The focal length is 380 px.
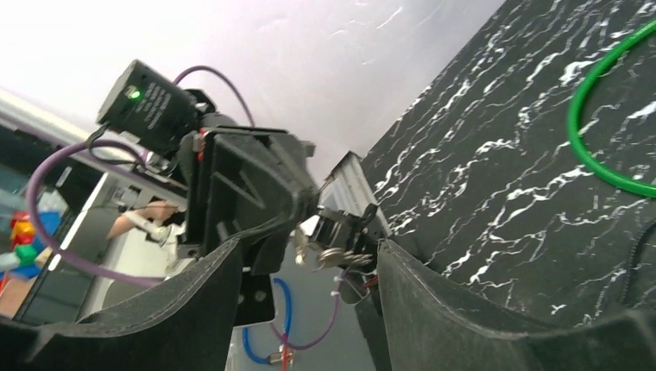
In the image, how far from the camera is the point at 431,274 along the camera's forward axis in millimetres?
105

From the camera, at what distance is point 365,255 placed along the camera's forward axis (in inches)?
23.34

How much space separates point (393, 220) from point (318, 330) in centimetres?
24.6

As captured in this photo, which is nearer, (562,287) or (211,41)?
(562,287)

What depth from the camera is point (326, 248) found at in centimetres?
55.8

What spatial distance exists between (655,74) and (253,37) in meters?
0.60

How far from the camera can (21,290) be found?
6.660ft

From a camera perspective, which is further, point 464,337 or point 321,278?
point 321,278

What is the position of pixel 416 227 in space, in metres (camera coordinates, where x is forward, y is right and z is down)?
(0.622, 0.145, 0.069)

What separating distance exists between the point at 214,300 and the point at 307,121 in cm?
75.1

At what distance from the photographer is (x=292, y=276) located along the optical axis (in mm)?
845

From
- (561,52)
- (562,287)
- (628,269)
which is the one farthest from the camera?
(561,52)

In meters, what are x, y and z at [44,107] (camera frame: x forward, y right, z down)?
(0.708, -0.554, -0.153)

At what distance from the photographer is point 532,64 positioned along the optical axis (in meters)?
0.60

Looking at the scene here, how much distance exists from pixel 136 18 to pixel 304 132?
387 millimetres

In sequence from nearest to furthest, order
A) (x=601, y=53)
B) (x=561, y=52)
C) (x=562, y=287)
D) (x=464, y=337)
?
(x=464, y=337), (x=562, y=287), (x=601, y=53), (x=561, y=52)

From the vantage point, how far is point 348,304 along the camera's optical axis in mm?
658

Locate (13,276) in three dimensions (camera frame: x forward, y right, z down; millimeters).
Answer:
(2228, -1971, 570)

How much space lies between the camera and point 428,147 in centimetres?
69.4

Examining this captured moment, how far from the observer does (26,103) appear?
2.259 ft

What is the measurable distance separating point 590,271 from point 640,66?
26.0 cm

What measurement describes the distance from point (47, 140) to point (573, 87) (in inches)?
34.84

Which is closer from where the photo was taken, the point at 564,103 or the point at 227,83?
the point at 564,103
